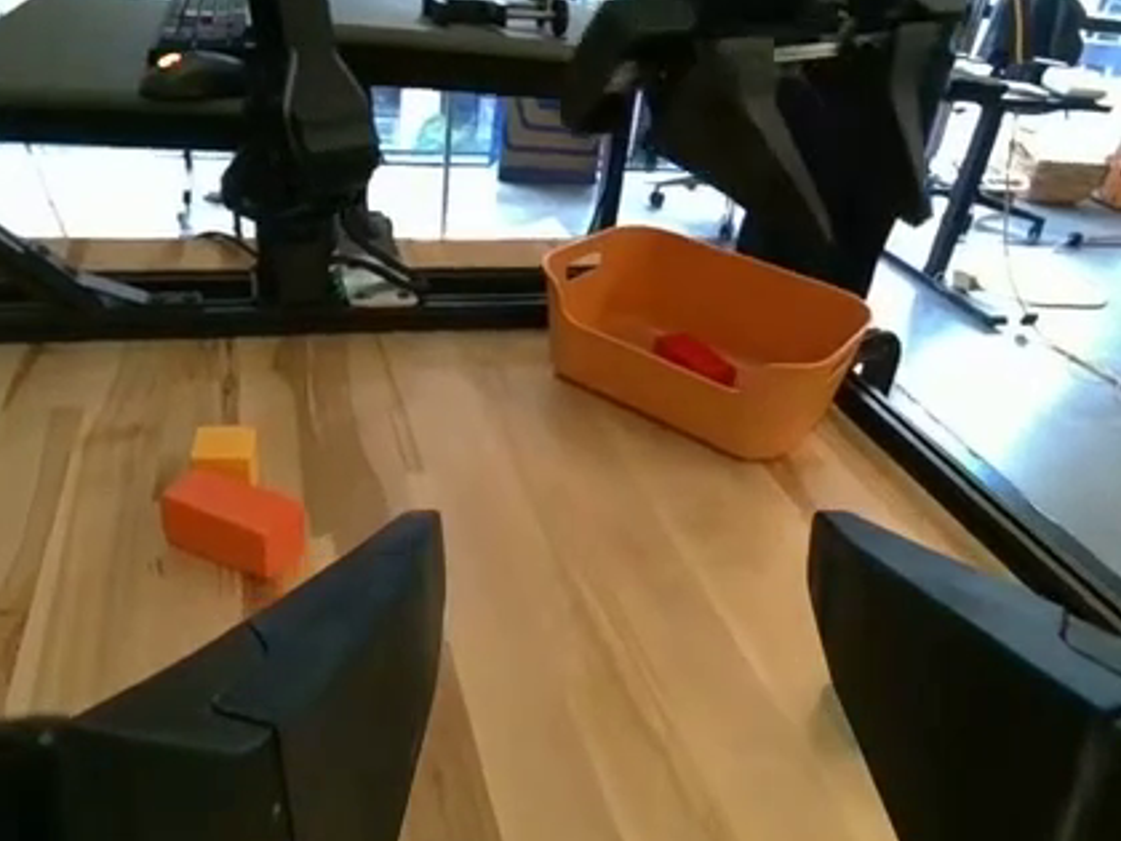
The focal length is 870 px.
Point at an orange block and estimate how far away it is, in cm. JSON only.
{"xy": [233, 524], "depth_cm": 39.7}
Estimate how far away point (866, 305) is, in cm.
57.8
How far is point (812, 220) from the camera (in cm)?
30.9
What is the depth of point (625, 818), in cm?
32.6
